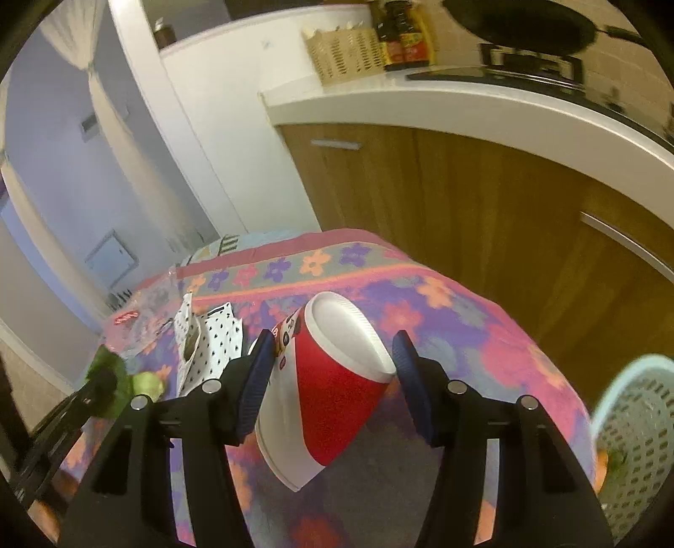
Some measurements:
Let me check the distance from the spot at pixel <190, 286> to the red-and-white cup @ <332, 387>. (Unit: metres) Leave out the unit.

0.26

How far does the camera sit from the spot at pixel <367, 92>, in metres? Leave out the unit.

0.28

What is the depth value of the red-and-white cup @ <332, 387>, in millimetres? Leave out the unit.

88

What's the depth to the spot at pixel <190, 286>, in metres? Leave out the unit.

0.28

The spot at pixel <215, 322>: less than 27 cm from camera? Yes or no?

yes

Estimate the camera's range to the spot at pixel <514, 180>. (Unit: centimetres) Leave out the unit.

22

